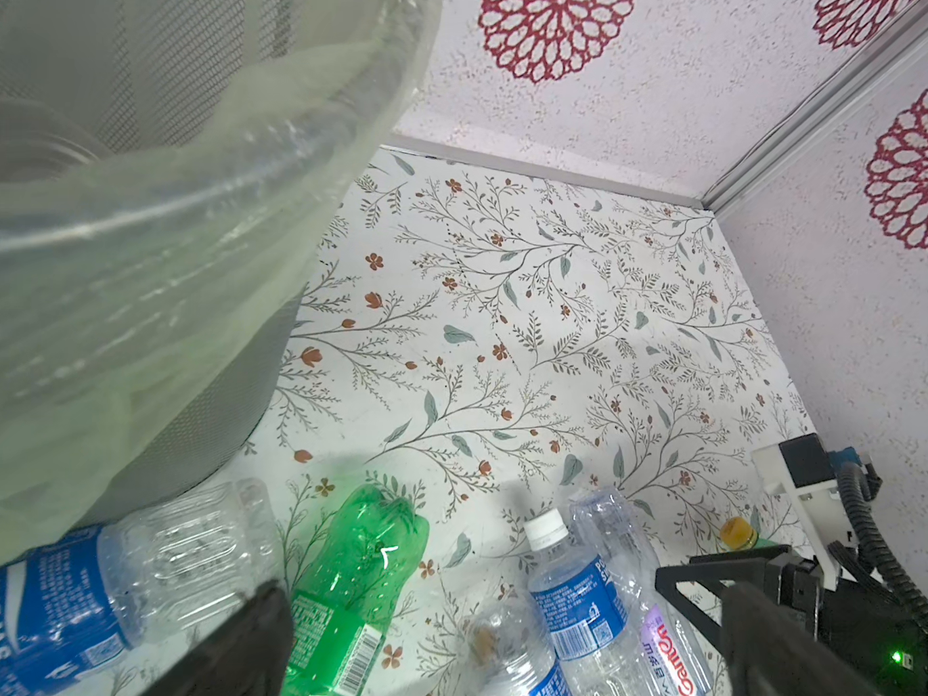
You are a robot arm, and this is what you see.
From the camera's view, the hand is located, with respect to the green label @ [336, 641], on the right.
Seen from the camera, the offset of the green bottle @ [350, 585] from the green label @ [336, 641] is 0.1 cm to the right, 2.0 cm up and 1.6 cm forward.
